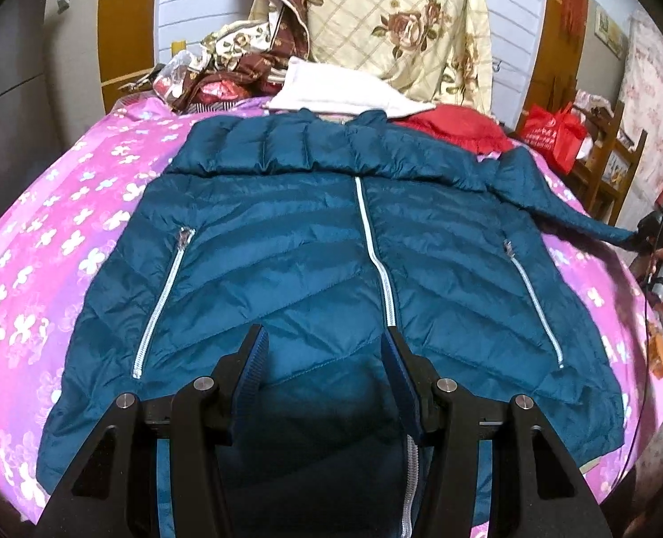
Prompt: What's the z-distance of the point at <97, 177> from the camera?
Response: It's 34.4 cm away.

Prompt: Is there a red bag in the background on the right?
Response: Yes, a red bag is hanging near the wooden rack on the right.

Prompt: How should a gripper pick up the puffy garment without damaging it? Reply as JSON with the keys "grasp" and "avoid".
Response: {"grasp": "gently pinch a fold of the padded fabric", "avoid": "snagging the zips or pulling hard on the seams"}

Prompt: What's the depth to the central zip at <374, 251>?
Response: About 23.3 cm.

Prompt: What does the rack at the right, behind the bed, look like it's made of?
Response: Brown wood

Prompt: What distance is there between the point at <519, 132> and the central zip at <374, 251>?
Response: Somewhere around 145.3 cm.

